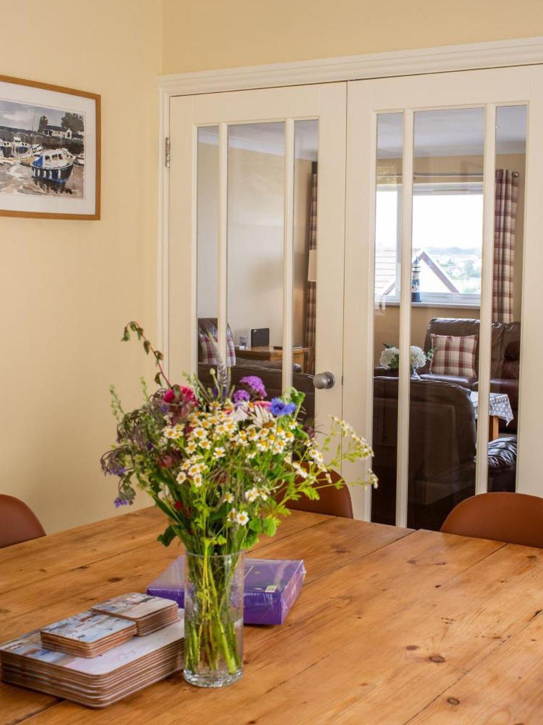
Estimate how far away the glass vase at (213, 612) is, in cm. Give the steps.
Endpoints: (214, 554), (213, 688)
Physical size ≈ 21.2 cm
Apparent size = sqrt((214 - 213)^2 + (688 - 554)^2) = 134 px
Focal length ≈ 990 px
Distance from the camera = focal length * physical size / apparent size = 990 * 21.2 / 134 = 156.6 cm
